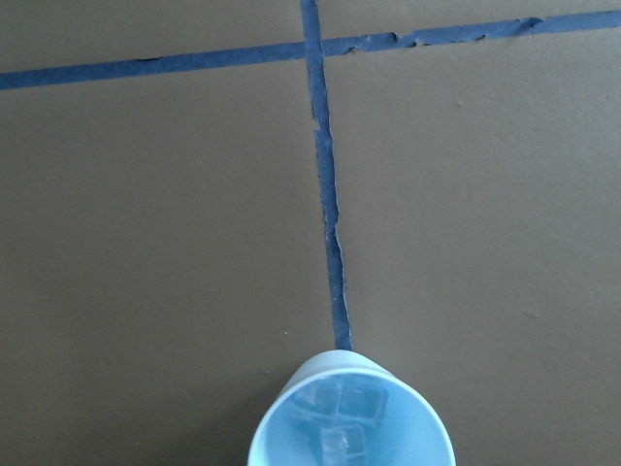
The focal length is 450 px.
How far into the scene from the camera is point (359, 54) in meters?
0.26

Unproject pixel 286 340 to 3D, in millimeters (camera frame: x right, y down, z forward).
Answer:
(-14, 61, 251)

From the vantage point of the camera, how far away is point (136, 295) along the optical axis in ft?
0.83

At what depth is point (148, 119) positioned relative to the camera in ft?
0.84

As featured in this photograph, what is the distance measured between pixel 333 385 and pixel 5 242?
0.661 feet

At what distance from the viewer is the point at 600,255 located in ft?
0.83

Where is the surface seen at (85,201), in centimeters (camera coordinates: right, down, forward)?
(-12.8, -1.7, 25.5)

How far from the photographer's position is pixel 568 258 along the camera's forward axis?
25.3cm

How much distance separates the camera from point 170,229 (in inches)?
10.00

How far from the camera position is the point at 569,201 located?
0.26 meters

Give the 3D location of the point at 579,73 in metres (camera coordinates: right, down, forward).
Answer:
(0.155, -0.091, 0.258)

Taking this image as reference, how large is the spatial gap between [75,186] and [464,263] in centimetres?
22.5

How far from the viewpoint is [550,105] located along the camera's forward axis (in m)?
0.26

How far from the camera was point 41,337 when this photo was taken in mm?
251

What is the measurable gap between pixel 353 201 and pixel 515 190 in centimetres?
9.2

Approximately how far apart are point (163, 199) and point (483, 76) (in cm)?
19.6

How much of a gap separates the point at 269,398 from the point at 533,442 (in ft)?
0.49

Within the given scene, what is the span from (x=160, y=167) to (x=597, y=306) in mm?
259
